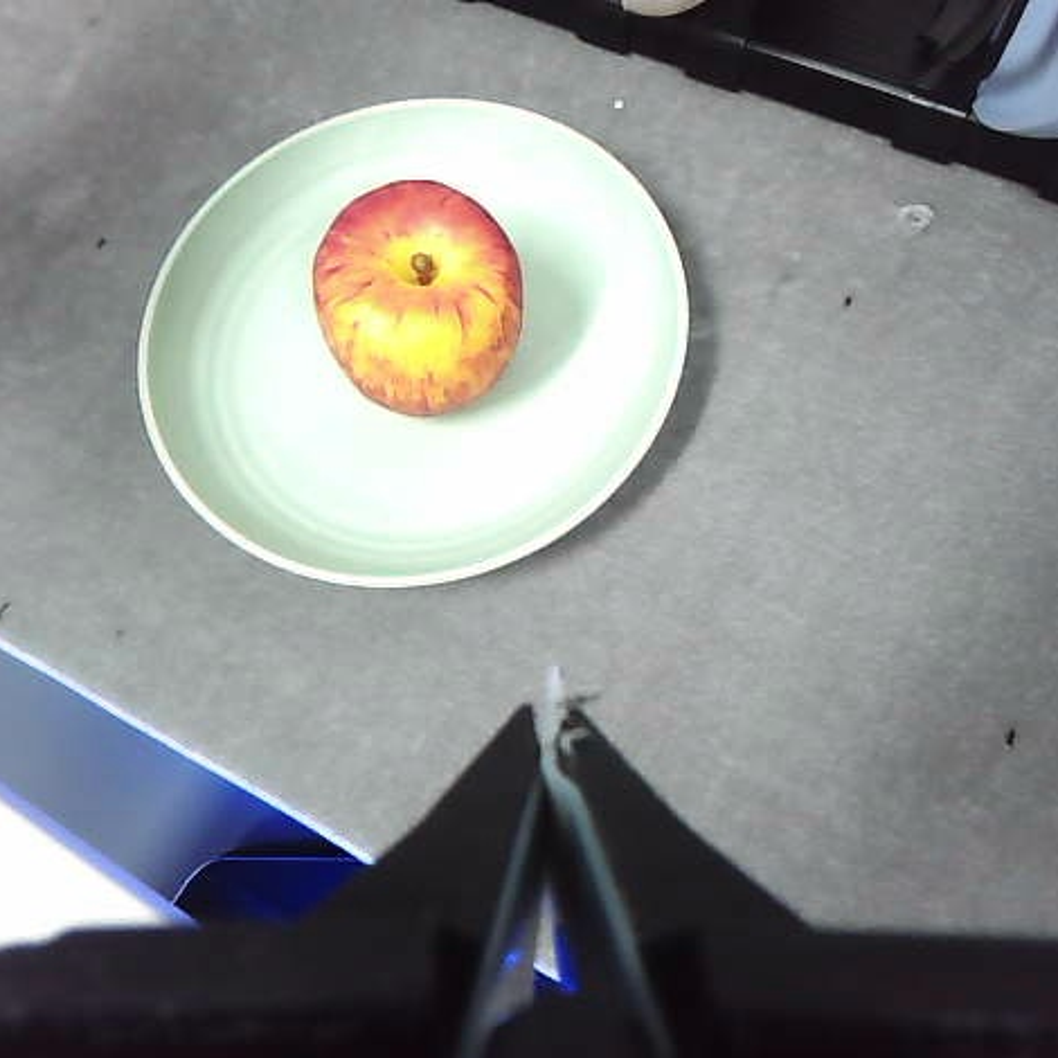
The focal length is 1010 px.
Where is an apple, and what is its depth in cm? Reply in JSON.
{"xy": [415, 264], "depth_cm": 32.7}
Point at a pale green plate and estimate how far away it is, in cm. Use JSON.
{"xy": [341, 489], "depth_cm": 36.9}
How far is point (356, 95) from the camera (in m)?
0.438
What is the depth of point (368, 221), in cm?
32.7
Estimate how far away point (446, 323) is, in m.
0.322
